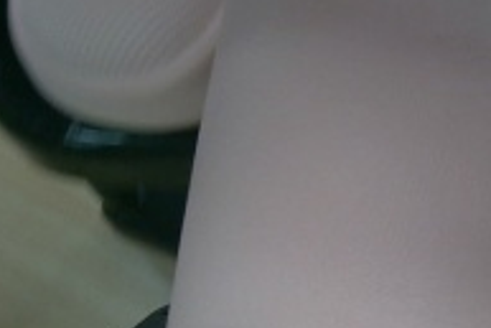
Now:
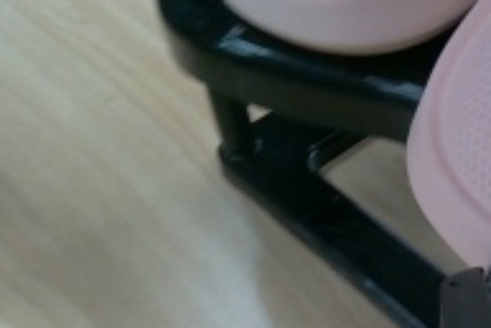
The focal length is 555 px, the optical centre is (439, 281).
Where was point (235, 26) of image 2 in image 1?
[71, 125]
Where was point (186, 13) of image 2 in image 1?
[21, 120]
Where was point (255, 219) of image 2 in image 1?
[161, 268]
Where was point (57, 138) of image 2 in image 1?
out of view
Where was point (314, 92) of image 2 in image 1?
[170, 164]
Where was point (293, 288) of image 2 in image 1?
hidden
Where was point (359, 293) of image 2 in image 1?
hidden
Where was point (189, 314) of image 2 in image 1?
out of view
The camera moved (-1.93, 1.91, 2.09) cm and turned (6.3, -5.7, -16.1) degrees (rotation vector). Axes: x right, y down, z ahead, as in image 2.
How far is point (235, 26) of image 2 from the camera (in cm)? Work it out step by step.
Same point in image 1: (71, 125)
Lens distortion: small
Without the rotation = (71, 125) rotated by (-6.3, 5.7, 16.1) degrees = (199, 115)
Parallax in y = 115 - 26 = 89 px
Pixels from centre = 115 - 281 = -166 px
Depth = (focal length × move down - pixels from centre × move ahead) / parallax = (555 × 1.91 - (-166) × 2.09) / 89 = (1060.05 - (-346.94)) / 89 = 1406.99 / 89 = 15.8 cm
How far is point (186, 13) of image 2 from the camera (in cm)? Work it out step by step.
Same point in image 1: (21, 120)
Lens distortion: too large to triangulate
Depth ≈ 17.4 cm
